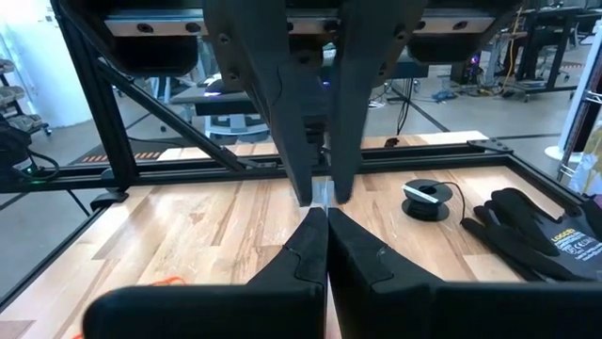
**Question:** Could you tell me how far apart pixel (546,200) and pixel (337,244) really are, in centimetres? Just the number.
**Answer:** 52.4

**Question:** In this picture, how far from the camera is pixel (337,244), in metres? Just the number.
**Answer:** 0.084

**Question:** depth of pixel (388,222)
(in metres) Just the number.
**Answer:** 0.440

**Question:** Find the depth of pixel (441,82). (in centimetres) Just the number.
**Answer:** 438.6

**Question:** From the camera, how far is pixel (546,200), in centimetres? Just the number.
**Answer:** 45.8

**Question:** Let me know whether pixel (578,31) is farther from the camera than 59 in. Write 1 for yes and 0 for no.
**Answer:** 1

